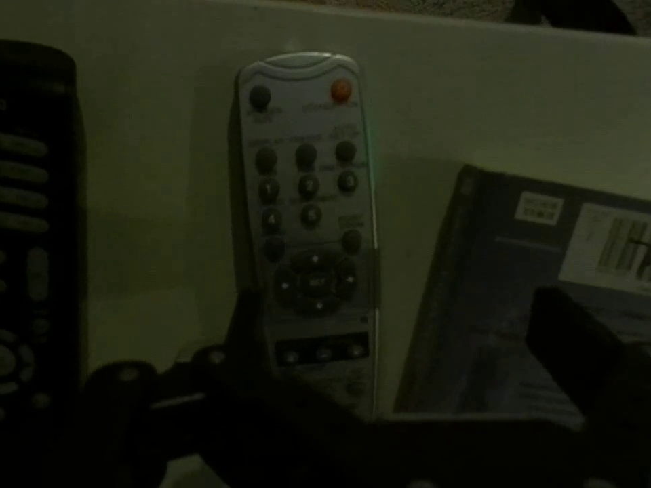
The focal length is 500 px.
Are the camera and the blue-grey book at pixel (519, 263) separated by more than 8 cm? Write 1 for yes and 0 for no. 1
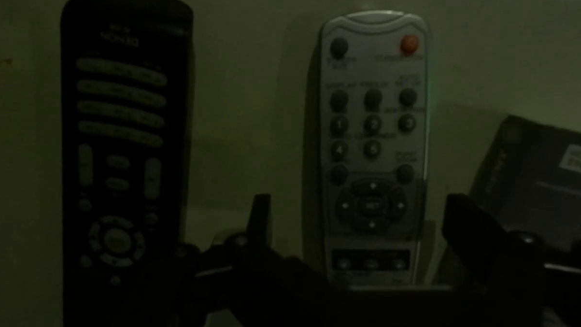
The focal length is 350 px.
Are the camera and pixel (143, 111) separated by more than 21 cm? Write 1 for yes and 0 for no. 0
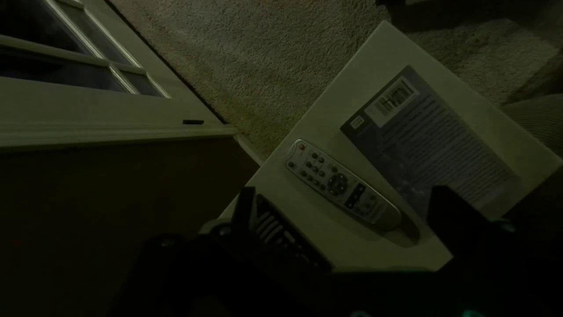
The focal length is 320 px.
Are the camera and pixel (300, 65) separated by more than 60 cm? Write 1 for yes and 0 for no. 1
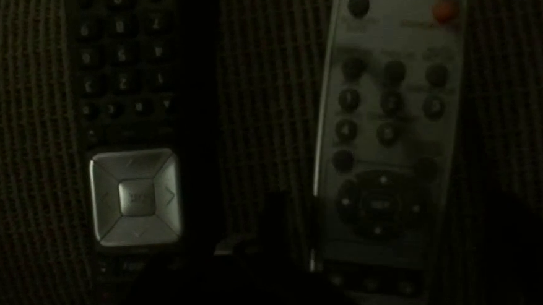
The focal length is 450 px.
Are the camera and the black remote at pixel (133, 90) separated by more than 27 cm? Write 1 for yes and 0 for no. 0
